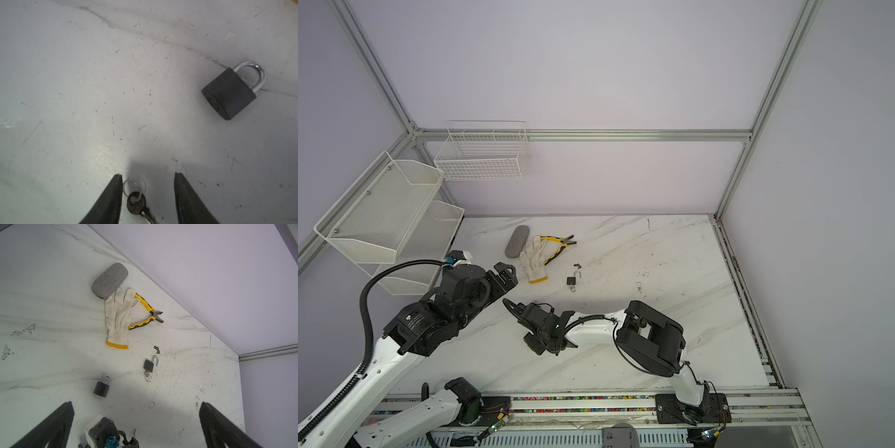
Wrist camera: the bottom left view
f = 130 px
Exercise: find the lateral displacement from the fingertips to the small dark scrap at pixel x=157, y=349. Right 7.5 cm
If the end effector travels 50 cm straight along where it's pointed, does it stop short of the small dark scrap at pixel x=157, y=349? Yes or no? No
